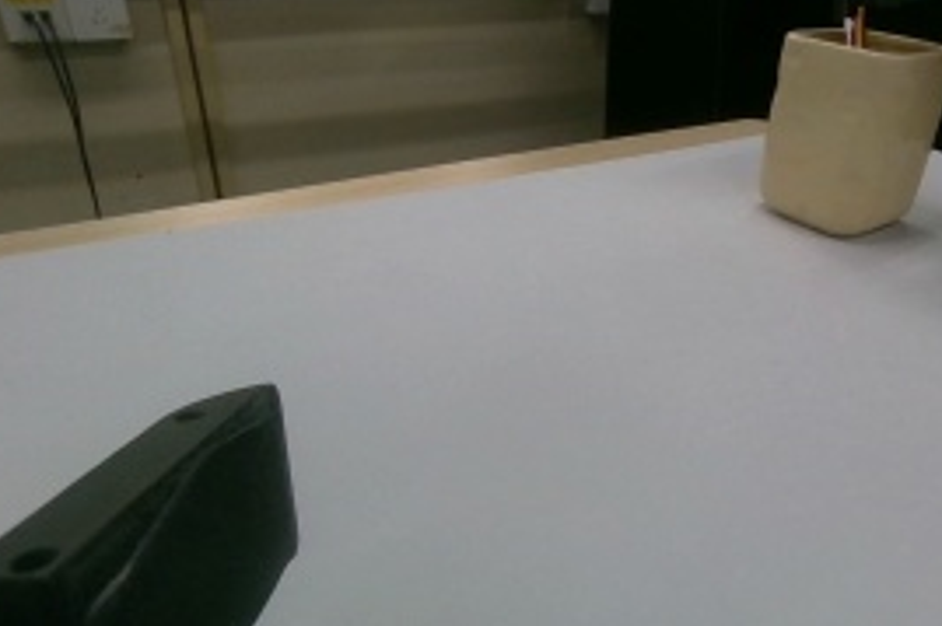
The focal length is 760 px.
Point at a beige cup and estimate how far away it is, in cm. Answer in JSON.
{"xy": [859, 96], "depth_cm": 42.8}
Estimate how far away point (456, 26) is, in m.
1.602
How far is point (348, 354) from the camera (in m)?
0.324
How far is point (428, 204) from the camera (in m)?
0.480
